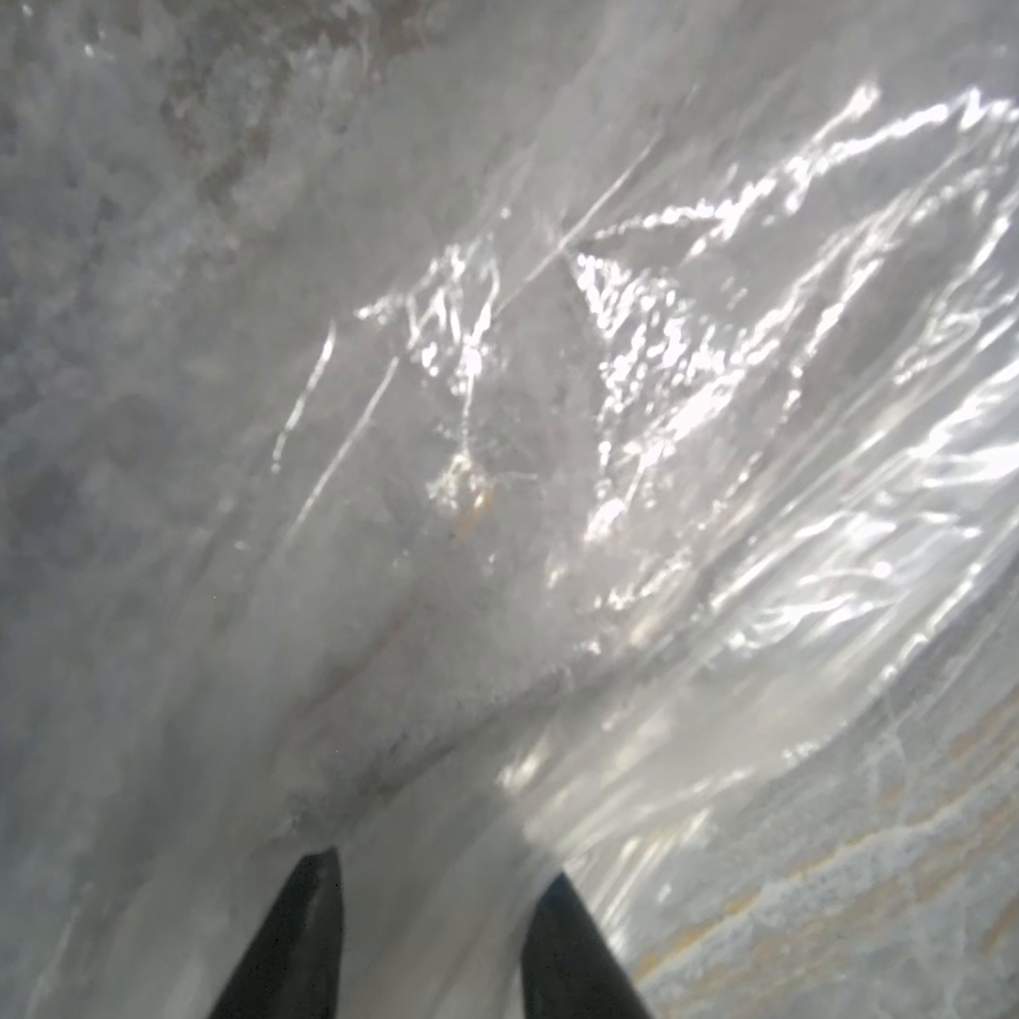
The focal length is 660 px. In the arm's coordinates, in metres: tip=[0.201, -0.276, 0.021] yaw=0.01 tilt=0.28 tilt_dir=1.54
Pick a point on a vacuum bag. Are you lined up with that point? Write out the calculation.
Vacuum bag: at (676, 406)
Where the gripper would land: (434, 849)
Offset right in the image ≈ 0.034 m
Offset up in the image ≈ 0.066 m
Image right, in the arm's axes = (cos(yaw), sin(yaw)) = (cos(0.01), sin(0.01)) = (1.000, 0.010)
Image up, in the arm's axes = (-sin(yaw), cos(yaw)) = (-0.010, 1.000)
Move = offset right * image right + offset up * image up = 0.034 * (1.000, 0.010) + 0.066 * (-0.010, 1.000) = (0.033, 0.066) m
Goal = tip + move = (0.201, -0.276) + (0.033, 0.066) = (0.234, -0.210) m
Distance to move = sqrt(0.033^2 + 0.066^2) = 0.074 m
Lined up (within 0.02 m)? 0.074 >= 0.02, so no
